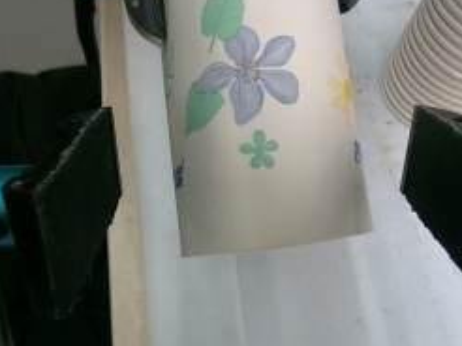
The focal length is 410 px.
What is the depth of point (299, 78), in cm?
10.0
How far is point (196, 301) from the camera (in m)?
0.19
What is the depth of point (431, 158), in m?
0.08
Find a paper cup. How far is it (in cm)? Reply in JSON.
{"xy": [265, 149], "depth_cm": 9.7}
